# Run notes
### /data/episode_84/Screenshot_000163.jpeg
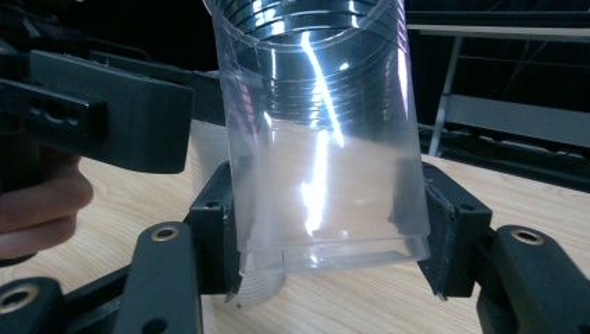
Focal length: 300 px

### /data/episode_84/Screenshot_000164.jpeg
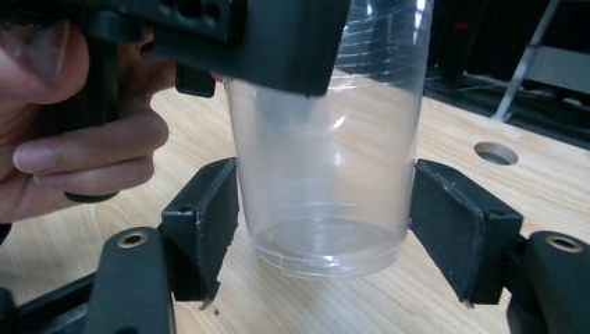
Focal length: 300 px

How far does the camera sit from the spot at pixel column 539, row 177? 13.7 inches
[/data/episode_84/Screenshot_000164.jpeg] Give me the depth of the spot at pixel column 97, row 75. 4.8 inches
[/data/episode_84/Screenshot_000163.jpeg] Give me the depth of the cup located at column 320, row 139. 3.1 inches
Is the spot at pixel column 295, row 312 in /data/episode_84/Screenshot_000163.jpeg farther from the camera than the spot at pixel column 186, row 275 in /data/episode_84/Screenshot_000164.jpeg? yep
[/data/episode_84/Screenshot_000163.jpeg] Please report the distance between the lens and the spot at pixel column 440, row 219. 3.2 inches
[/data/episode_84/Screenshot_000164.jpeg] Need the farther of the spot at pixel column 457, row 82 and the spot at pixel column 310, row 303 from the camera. the spot at pixel column 457, row 82
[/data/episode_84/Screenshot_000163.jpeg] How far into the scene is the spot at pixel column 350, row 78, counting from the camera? 3.1 inches
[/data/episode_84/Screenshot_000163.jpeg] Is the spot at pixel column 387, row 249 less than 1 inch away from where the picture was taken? nope
